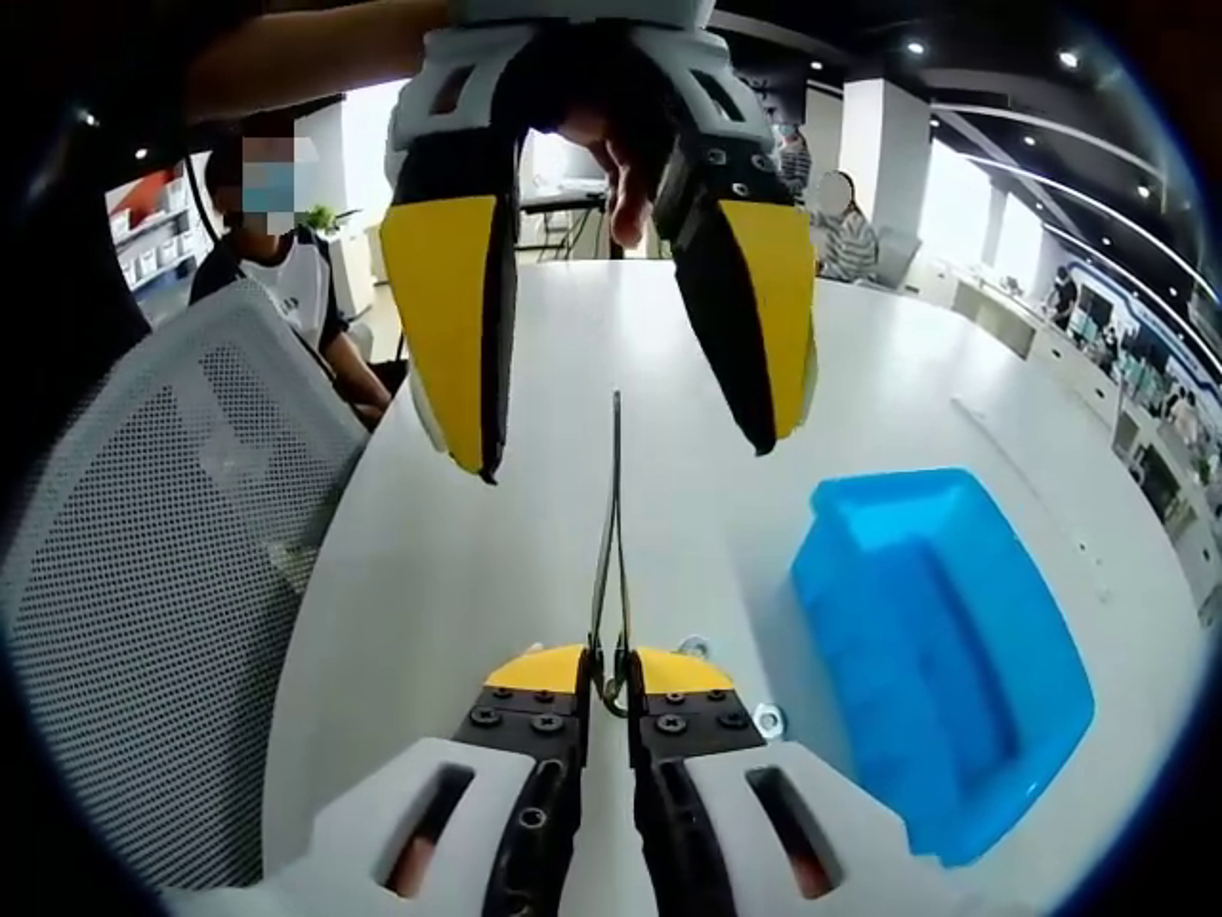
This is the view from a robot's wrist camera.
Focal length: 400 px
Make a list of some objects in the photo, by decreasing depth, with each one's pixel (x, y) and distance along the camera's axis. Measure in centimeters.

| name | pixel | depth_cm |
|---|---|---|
| green potted plant | [321, 218] | 220.8 |
| metal nut | [695, 646] | 15.4 |
| metal nut | [768, 719] | 12.8 |

